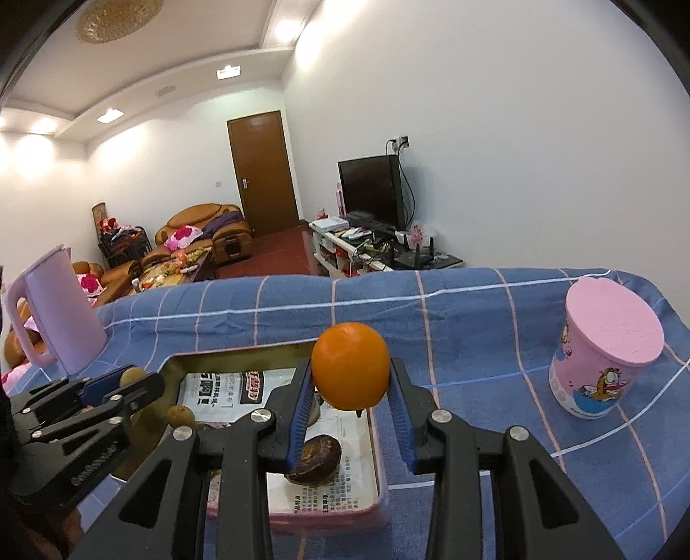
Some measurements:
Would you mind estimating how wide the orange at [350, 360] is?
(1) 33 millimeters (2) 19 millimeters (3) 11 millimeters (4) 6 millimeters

1

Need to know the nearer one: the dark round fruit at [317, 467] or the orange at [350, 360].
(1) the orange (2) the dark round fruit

1

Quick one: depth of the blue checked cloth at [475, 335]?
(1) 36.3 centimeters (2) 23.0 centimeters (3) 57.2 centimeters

2

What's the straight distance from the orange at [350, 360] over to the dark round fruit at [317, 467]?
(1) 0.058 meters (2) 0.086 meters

2

